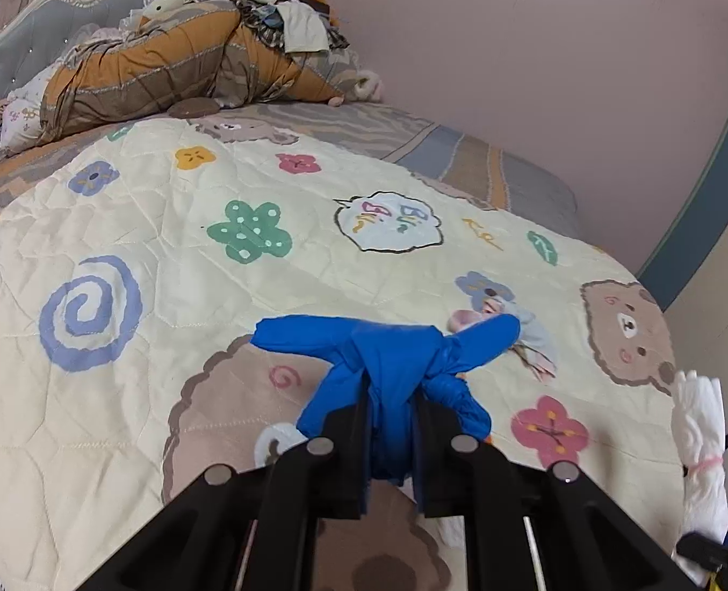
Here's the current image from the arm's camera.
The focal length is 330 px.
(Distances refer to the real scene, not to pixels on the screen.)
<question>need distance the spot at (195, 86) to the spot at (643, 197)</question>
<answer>Approximately 76.7 in.</answer>
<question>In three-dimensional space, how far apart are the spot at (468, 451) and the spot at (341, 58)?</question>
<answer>Around 55.3 in, point to point.</answer>
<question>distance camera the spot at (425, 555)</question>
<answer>Approximately 6.0 in.</answer>
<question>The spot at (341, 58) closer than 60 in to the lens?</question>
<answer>yes</answer>
